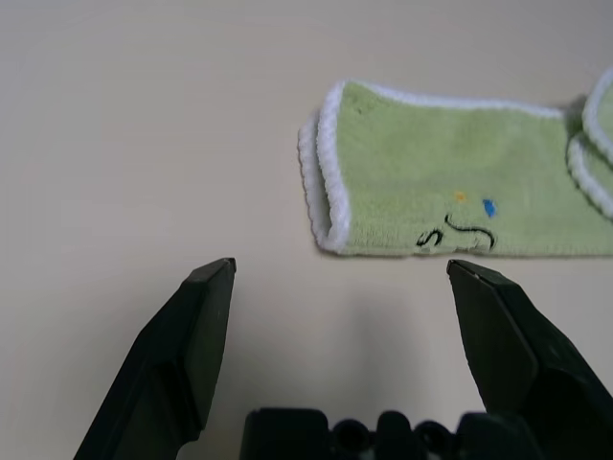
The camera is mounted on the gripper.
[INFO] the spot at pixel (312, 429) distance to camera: 6.1 cm
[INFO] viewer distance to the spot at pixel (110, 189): 17.5 cm
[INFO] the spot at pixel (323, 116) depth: 20.8 cm
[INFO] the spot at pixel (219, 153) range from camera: 20.0 cm
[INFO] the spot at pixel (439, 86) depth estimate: 27.5 cm
